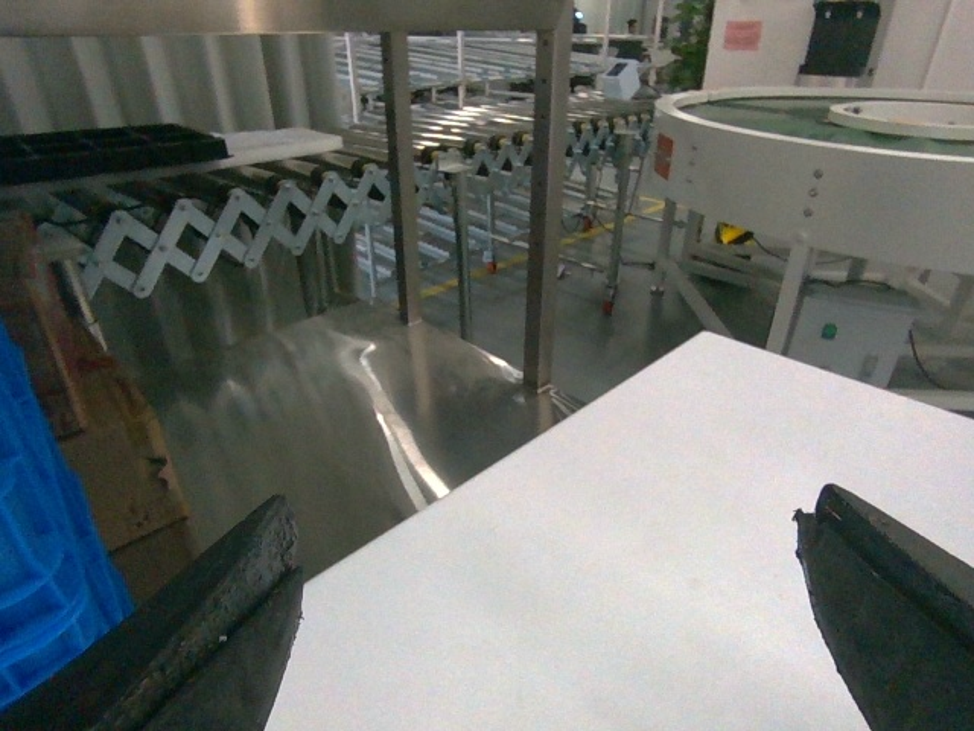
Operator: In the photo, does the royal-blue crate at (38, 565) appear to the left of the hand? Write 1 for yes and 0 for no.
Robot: 1
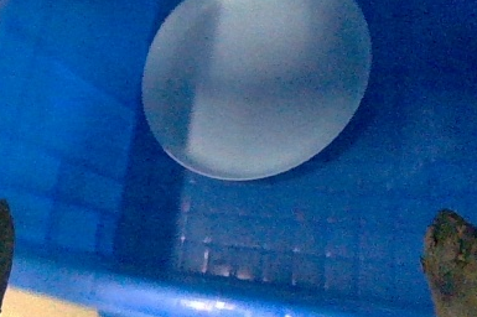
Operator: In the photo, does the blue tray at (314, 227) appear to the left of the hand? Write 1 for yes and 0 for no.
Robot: 0
